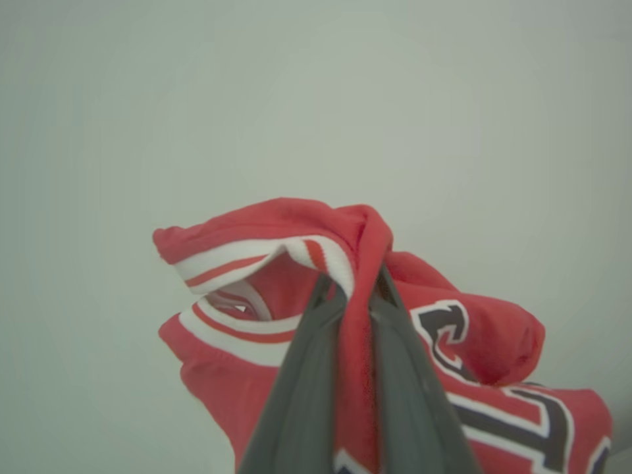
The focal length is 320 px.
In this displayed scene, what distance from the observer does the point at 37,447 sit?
41.8cm

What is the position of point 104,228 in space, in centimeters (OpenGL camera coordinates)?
(-23.7, 1.0, -37.2)

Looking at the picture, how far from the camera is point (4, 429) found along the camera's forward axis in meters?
0.41

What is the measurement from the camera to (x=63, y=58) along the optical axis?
0.34 meters

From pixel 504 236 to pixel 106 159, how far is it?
473 mm

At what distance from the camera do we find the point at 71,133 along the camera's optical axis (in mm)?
355

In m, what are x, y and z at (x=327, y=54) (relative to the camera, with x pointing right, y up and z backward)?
(0.013, 0.205, -0.352)

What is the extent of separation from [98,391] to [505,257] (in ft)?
1.74

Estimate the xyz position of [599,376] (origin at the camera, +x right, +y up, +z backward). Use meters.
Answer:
(0.413, -0.205, -0.433)

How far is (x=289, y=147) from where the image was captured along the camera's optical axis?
364 millimetres

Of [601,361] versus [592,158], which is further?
[601,361]

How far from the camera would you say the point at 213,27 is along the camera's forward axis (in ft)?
1.13

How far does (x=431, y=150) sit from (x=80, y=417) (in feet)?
1.77

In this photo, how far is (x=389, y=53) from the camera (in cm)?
35.2

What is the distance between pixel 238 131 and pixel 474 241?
0.31 metres

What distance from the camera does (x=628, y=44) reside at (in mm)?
352

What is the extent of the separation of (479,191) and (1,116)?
0.54m

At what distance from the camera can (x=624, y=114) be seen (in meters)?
0.36

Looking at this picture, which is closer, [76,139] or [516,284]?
[76,139]

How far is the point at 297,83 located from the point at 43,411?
1.653 ft
